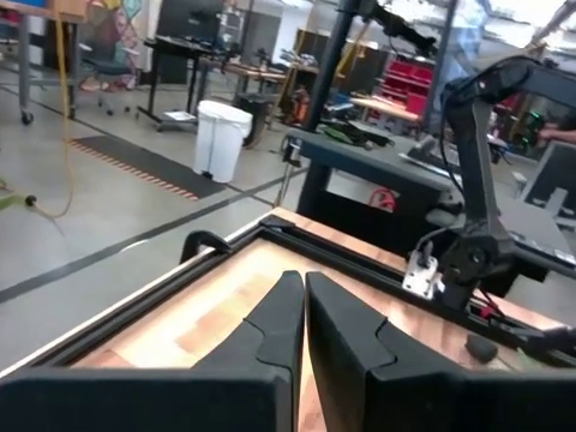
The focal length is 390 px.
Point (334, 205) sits one hundred fifty-six centimetres from the camera.
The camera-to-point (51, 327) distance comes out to one hundred fifty centimetres.
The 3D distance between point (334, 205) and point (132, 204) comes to one hundred sixty-three centimetres.
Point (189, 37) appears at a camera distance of four hundred thirty-seven centimetres.
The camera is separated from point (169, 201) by two hundred eighty-two centimetres.
